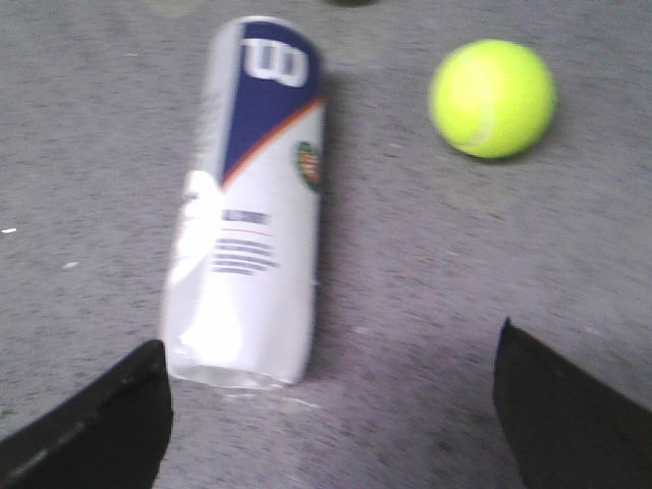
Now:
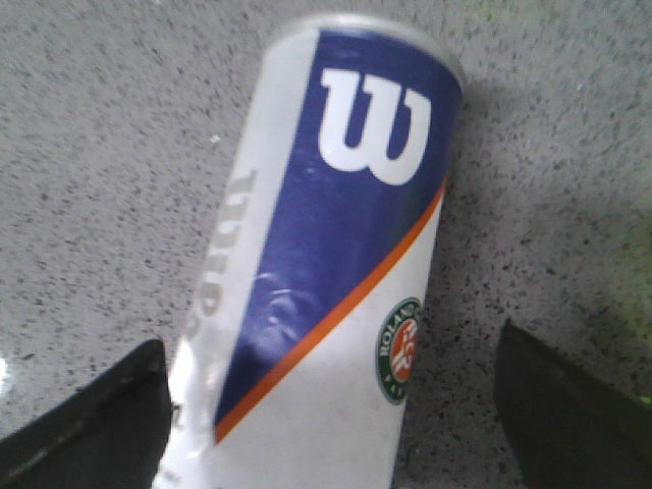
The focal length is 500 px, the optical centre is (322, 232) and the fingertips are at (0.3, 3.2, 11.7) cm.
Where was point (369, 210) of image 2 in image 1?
[278, 93]
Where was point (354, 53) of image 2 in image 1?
[260, 31]
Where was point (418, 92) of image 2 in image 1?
[297, 48]
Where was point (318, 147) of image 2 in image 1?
[248, 70]
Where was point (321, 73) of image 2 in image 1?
[245, 40]
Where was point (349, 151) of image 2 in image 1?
[265, 70]
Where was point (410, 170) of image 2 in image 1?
[297, 82]
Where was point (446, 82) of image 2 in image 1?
[311, 46]
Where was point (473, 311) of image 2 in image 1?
[353, 182]
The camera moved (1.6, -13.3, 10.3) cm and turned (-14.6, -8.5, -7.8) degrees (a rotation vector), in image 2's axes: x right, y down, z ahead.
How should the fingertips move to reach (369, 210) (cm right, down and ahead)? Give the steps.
Match in image 1: (278, 93)
Lens distortion: small
Without the rotation = (278, 93) rotated by (14.6, 8.5, 7.8) degrees = (383, -58)
Parallax in y = -58 - 210 = -268 px
Pixels from centre = -58 - 232 = -290 px
Depth = (focal length * move down - pixels from centre * move ahead) / parallax = (500 * (-13.3) - (-290) * 10.3) / (-268) = (-6650 - (-2987)) / (-268) = -3663 / (-268) = 13.7 cm
Right of the camera = (x - centre x) * depth / focal length = (369 - 322) * 13.7 / 500 = 1.3 cm
Down from the camera = (y - centre y) * depth / focal length = (210 - 232) * 13.7 / 500 = -0.6 cm
From the fingertips = (right, down, depth) - fingertips = (1.3, -0.6, 13.7) - (0.3, 3.2, 11.7) = (1.0, -3.8, 2.0) cm
If I closed now, would that point be between the fingertips? no
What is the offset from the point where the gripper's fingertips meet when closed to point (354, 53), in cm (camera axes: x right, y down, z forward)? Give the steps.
Match in image 1: (260, 31)
Lens distortion: small
Without the rotation = (260, 31) rotated by (14.6, 8.5, 7.8) degrees = (372, -139)
Parallax in y = -139 - 53 = -192 px
Pixels from centre = -139 - 232 = -371 px
Depth = (focal length * move down - pixels from centre * move ahead) / parallax = (500 * (-13.3) - (-371) * 10.3) / (-192) = (-6650 - (-3821.3)) / (-192) = -2828.7 / (-192) = 14.7 cm
Right of the camera = (x - centre x) * depth / focal length = (354 - 322) * 14.7 / 500 = 0.9 cm
Down from the camera = (y - centre y) * depth / focal length = (53 - 232) * 14.7 / 500 = -5.3 cm
From the fingertips = (right, down, depth) - fingertips = (0.9, -5.3, 14.7) - (0.3, 3.2, 11.7) = (0.6, -8.5, 3.0) cm
If I closed now, would that point be between the fingertips? no
